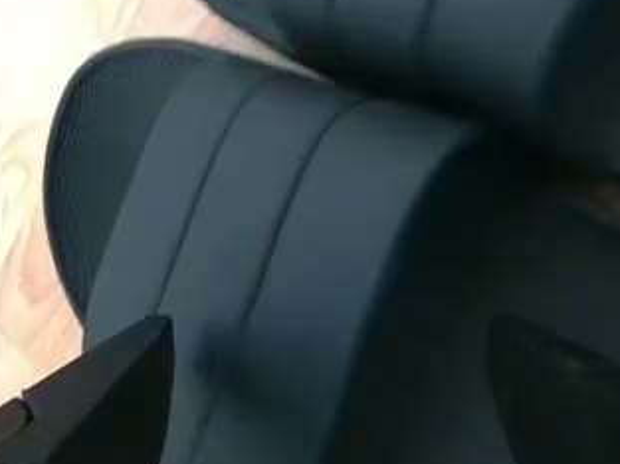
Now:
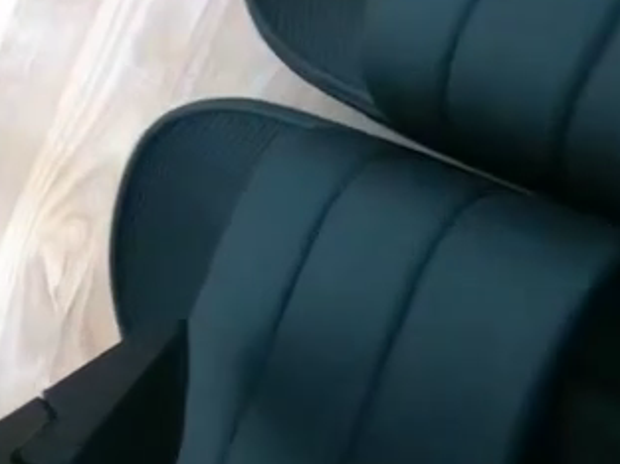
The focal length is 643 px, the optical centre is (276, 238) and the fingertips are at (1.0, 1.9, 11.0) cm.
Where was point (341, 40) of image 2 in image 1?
out of view
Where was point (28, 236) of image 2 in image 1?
out of view
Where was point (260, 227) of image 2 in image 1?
[170, 148]
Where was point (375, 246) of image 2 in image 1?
[263, 158]
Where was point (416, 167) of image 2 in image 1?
[305, 90]
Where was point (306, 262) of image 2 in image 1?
[205, 185]
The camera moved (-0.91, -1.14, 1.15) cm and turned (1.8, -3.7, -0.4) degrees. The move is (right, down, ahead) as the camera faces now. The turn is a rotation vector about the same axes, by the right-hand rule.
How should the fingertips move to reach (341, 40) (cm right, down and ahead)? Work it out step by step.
In image 1: out of view, so can't triangulate
Depth by eye ≈ 13.2 cm
Right of the camera = (x - centre x) * depth / focal length = (341 - 276) * 13.2 / 643 = 1.3 cm
Down from the camera = (y - centre y) * depth / focal length = (40 - 238) * 13.2 / 643 = -4.1 cm
From the fingertips = (right, down, depth) - fingertips = (1.3, -4.1, 13.2) - (1.0, 1.9, 11.0) = (0.3, -6.0, 2.2) cm
Between the fingers? no
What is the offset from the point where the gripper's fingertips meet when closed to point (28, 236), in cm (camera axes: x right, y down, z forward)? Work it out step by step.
In image 1: out of view, so can't triangulate
Depth by eye ≈ 22.2 cm
Right of the camera = (x - centre x) * depth / focal length = (28 - 276) * 22.2 / 643 = -8.6 cm
Down from the camera = (y - centre y) * depth / focal length = (236 - 238) * 22.2 / 643 = -0.1 cm
From the fingertips = (right, down, depth) - fingertips = (-8.6, -0.1, 22.2) - (1.0, 1.9, 11.0) = (-9.6, -2.0, 11.2) cm
Between the fingers? no
